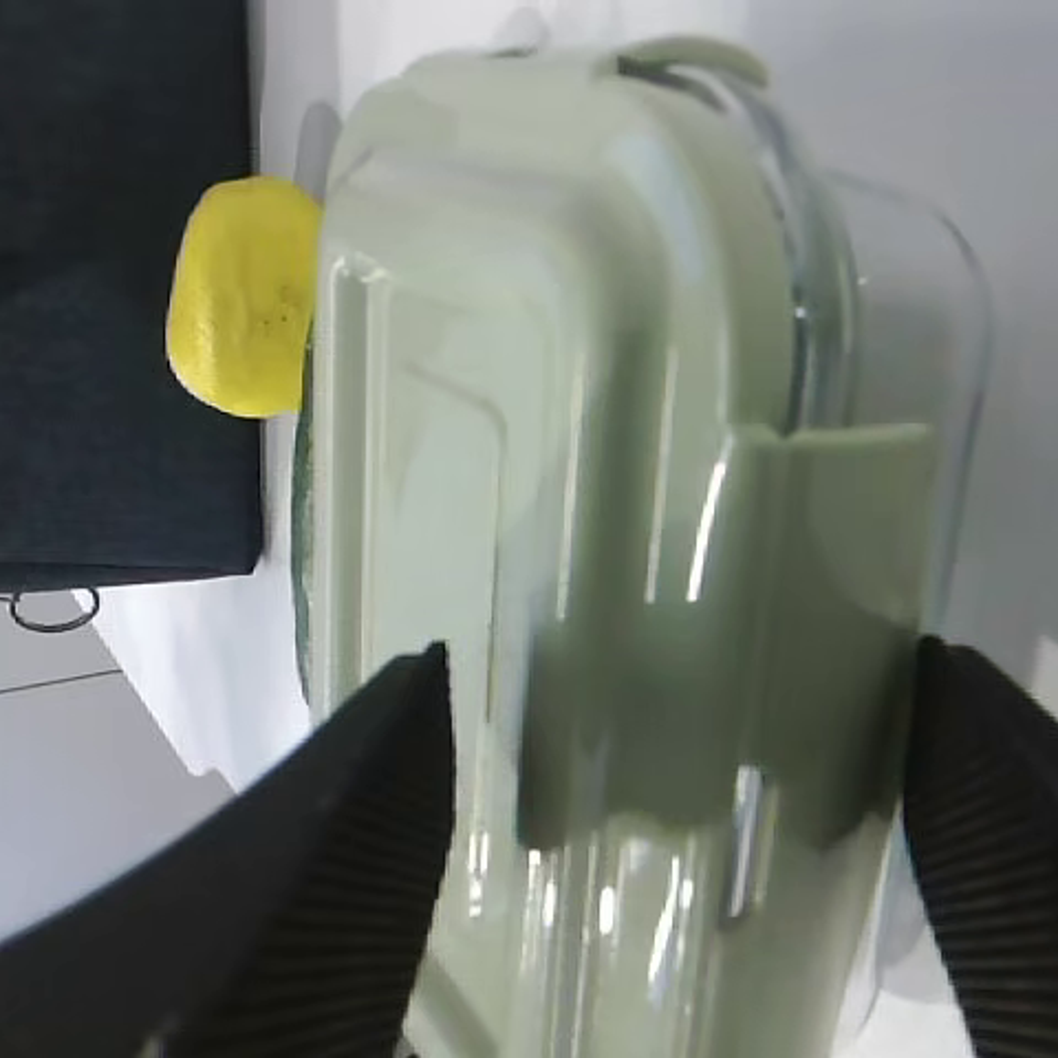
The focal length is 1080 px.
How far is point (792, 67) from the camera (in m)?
0.160
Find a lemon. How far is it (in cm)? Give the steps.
Location: (245, 274)
Endpoints: (227, 410), (258, 176)
Apparent size = sqrt((258 - 227)^2 + (410 - 176)^2) = 236 px
Physical size ≈ 6.6 cm
Distance from the camera = focal length * physical size / apparent size = 1080 * 6.6 / 236 = 30.2 cm
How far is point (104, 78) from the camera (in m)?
0.326
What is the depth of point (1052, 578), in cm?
13.3
